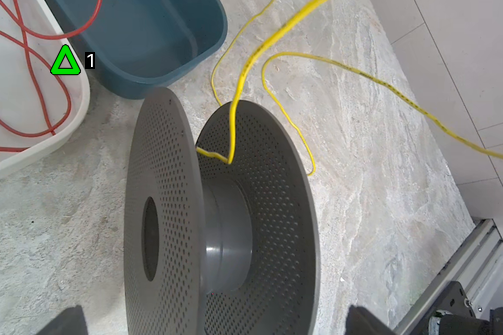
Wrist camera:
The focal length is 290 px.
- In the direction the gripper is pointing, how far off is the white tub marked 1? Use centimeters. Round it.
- 21 cm
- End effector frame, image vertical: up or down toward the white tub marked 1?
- Up
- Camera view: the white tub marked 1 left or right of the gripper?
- Left
